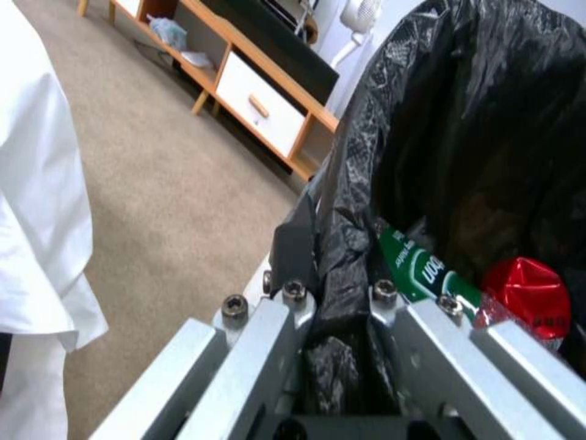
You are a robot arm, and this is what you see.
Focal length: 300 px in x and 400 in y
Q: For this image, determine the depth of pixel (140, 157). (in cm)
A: Pixel (140, 157) sits about 109.8 centimetres away.
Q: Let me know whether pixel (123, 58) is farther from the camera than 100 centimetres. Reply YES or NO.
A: YES
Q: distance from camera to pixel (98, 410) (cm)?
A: Depth: 53.6 centimetres.
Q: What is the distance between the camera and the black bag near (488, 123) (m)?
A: Maybe 0.171 metres.
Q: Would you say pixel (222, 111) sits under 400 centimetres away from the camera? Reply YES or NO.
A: YES
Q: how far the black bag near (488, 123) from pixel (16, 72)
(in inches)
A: I'd say 11.7 inches.
